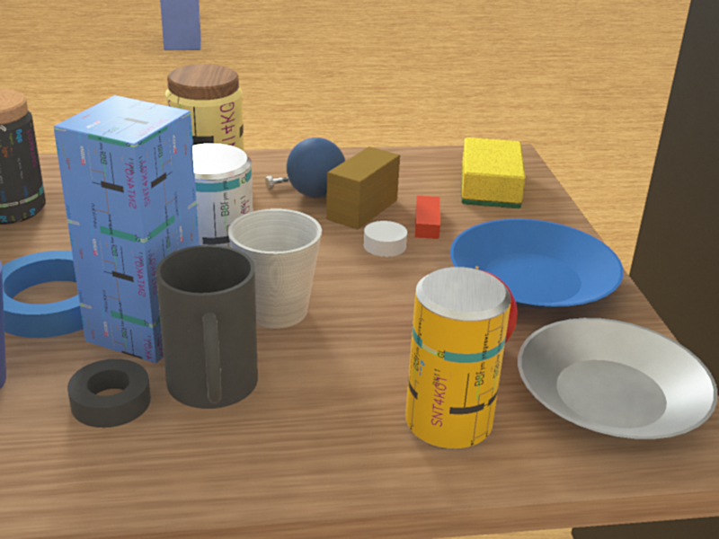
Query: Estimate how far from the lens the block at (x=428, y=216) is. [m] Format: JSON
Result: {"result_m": 0.939}
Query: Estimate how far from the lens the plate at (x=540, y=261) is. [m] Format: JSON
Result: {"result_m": 0.892}
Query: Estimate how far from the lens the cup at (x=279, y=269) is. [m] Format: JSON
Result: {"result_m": 0.742}
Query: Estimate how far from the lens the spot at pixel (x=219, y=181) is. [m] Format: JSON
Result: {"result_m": 0.794}
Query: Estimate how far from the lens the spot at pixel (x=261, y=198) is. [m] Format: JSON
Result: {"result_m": 0.999}
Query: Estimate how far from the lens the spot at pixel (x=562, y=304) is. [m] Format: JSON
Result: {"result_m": 0.817}
